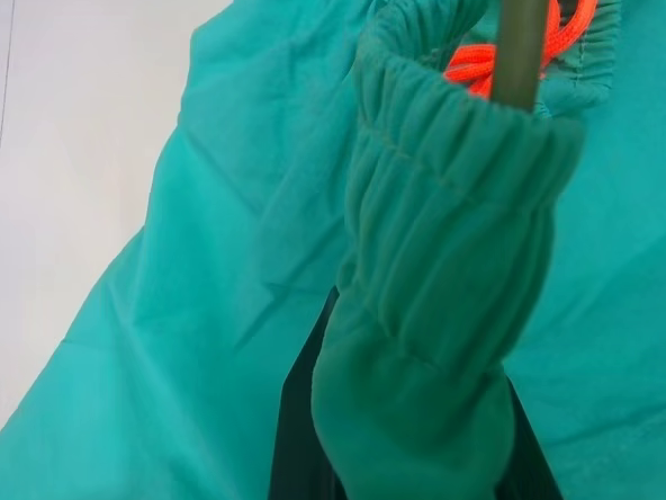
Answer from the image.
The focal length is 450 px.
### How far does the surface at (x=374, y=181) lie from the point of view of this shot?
roughly 6.5 centimetres

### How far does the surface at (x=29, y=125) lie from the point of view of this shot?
roughly 26.4 centimetres

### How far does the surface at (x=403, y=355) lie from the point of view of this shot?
roughly 6.1 centimetres

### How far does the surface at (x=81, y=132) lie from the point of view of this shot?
roughly 24.4 centimetres

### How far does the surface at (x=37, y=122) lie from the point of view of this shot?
roughly 26.2 centimetres

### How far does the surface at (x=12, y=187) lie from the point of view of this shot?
roughly 25.4 centimetres

